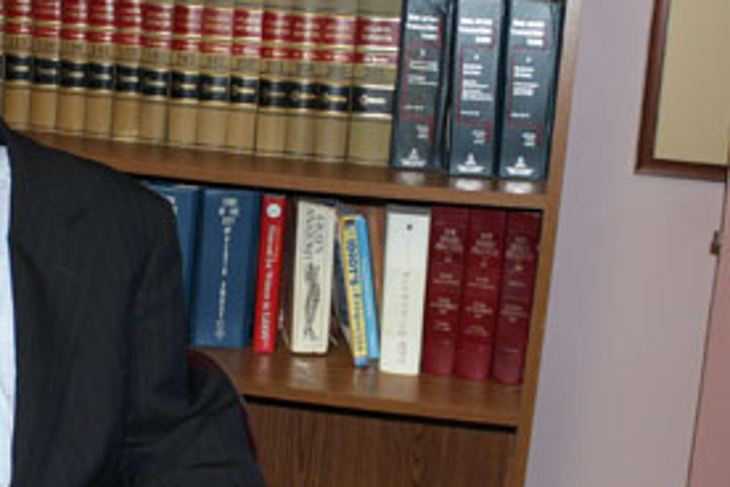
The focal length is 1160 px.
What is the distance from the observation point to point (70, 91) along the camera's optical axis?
1.98 metres

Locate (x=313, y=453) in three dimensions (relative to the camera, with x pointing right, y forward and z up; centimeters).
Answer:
(-10, 231, -41)

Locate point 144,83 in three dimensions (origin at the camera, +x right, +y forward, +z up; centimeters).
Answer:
(-38, 197, 28)

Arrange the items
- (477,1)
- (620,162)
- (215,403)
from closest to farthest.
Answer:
(215,403), (477,1), (620,162)

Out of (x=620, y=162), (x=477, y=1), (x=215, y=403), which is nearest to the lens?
(x=215, y=403)

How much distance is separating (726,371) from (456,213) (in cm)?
49

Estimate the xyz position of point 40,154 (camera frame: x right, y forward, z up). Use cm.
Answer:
(-42, 147, 11)

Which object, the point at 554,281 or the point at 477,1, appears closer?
the point at 477,1

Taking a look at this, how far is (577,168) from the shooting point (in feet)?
7.36

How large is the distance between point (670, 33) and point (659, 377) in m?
0.66

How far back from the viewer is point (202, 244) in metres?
1.99

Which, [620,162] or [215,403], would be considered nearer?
[215,403]

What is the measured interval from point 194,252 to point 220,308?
0.11 m

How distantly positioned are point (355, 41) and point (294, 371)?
561 millimetres

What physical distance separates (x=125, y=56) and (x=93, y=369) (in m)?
0.77

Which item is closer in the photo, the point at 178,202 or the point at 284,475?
the point at 178,202

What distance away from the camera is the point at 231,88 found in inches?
77.2

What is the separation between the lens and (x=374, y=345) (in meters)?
2.03

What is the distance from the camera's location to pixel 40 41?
6.44ft

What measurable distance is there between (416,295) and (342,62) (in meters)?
0.41

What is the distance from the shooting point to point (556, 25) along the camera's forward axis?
1864mm

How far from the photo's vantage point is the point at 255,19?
6.33ft

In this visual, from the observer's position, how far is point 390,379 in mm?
1984
